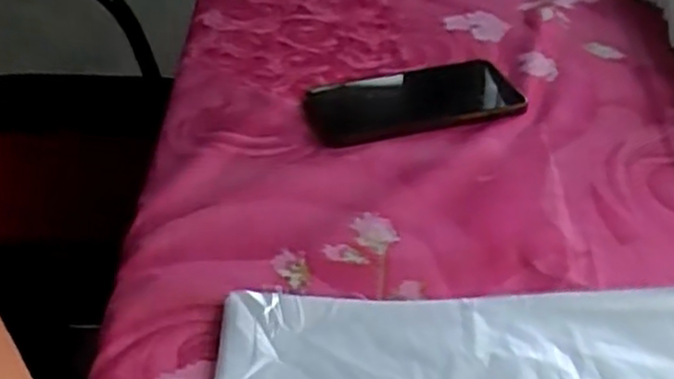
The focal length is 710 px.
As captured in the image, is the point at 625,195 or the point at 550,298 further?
the point at 625,195

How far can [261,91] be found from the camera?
579 mm

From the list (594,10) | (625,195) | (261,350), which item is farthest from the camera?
(594,10)

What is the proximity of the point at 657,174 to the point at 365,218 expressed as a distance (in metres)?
0.21

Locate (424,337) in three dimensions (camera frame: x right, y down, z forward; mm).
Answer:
(48, 81, 391)

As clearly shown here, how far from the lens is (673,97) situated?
1.864 ft

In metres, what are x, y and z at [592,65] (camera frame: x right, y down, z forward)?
(0.214, -0.104, 0.595)

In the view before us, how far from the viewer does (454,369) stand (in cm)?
37.5

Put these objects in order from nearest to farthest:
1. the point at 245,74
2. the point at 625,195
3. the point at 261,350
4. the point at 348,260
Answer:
the point at 261,350 < the point at 348,260 < the point at 625,195 < the point at 245,74

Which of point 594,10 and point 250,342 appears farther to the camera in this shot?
point 594,10

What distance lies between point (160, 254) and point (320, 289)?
104 millimetres

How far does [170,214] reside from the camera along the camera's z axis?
47.4 cm

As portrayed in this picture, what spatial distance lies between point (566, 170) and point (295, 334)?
0.24m

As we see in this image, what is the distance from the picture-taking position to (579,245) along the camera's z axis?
0.45 m

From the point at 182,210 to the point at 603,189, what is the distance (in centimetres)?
28.4

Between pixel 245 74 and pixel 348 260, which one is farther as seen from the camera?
pixel 245 74

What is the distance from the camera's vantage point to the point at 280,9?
0.68m

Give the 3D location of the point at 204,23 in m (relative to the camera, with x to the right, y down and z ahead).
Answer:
(-0.123, -0.154, 0.658)

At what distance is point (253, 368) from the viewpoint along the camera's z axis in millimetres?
374

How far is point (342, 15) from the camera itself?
26.15 inches

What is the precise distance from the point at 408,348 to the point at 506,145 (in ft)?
0.67

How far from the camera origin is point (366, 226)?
1.494 feet

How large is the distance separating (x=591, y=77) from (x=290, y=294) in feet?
1.07
